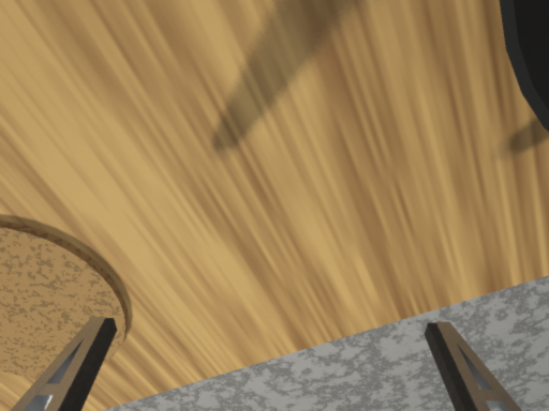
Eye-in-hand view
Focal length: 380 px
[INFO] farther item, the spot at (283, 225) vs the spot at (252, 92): the spot at (283, 225)
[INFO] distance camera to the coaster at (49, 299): 16cm
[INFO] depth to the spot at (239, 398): 172cm
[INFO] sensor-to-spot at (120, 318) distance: 17cm
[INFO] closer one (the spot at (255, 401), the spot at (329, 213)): the spot at (329, 213)
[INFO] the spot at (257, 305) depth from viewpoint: 17cm
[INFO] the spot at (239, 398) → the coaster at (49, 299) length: 177cm
